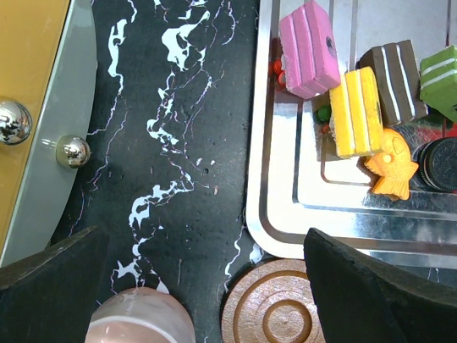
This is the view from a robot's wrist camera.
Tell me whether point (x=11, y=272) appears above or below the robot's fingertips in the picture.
Below

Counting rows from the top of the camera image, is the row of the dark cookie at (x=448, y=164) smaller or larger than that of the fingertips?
Smaller

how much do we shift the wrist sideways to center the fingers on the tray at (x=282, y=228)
Right 0.064 m

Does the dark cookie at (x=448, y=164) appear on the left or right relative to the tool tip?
Right

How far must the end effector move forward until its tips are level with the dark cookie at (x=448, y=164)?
0.114 m

